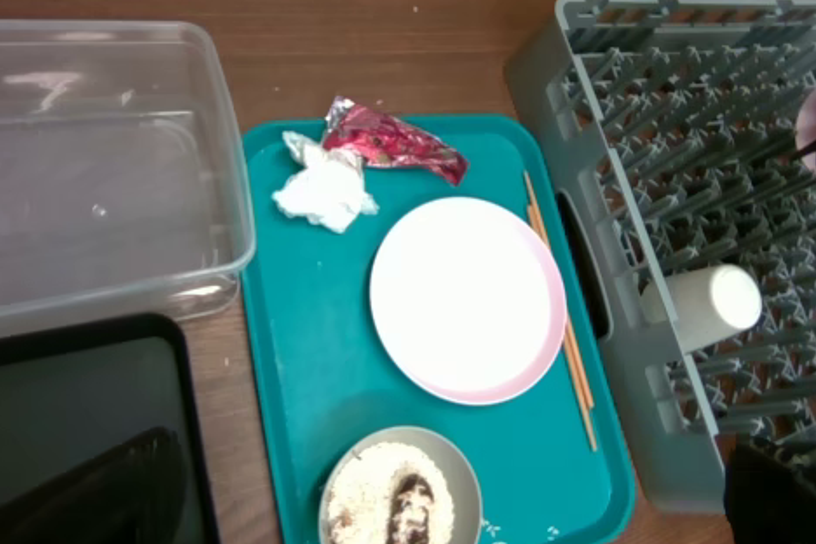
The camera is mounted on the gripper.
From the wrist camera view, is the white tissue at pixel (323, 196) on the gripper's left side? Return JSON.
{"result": true}
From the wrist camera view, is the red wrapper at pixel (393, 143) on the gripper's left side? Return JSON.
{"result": true}
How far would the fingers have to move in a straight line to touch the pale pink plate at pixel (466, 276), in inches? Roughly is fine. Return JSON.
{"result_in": 17}
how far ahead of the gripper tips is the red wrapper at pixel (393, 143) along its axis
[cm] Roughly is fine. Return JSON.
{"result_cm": 44}
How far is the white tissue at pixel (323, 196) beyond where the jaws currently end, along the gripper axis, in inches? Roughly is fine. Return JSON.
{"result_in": 15}
